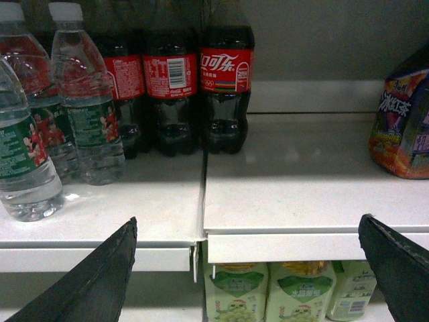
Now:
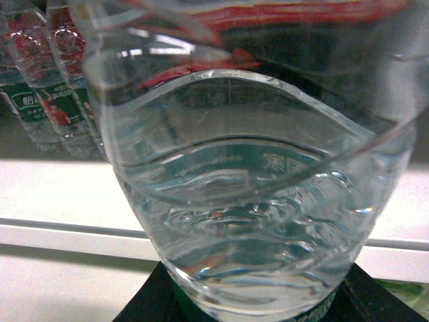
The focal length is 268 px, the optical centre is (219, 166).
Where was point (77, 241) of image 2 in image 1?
[2, 259]
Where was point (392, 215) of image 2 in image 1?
[297, 210]
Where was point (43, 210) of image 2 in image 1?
out of view
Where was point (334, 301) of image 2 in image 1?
on the gripper
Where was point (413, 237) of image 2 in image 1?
[311, 224]
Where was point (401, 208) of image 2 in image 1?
[303, 205]
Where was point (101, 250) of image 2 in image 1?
[31, 266]
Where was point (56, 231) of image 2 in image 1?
out of view
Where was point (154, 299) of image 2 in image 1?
on the gripper
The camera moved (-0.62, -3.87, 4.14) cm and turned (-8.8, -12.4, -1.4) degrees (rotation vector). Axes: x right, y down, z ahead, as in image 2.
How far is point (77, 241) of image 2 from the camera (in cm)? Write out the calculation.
Same point in image 1: (2, 259)
Lens distortion: small
Corrected for the turn = (2, 259) rotated by (8.8, 12.4, 1.4) degrees = (89, 202)
Shift in y = 202 - 241 = -39 px
Pixels from centre = 202 - 166 = 36 px
Depth = (focal length * move down - pixels from centre * move ahead) / shift = (268 * (-3.87) - 36 * 4.14) / (-39) = (-1037.16 - 149.04) / (-39) = -1186.2 / (-39) = 30.4 cm
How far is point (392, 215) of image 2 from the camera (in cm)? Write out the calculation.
Same point in image 1: (297, 210)
Lens distortion: small
Corrected for the turn = (297, 210) rotated by (8.8, 12.4, 1.4) degrees = (363, 173)
Shift in y = 173 - 215 = -42 px
Pixels from centre = 173 - 166 = 7 px
Depth = (focal length * move down - pixels from centre * move ahead) / shift = (268 * (-3.87) - 7 * 4.14) / (-42) = (-1037.16 - 28.98) / (-42) = -1066.14 / (-42) = 25.4 cm
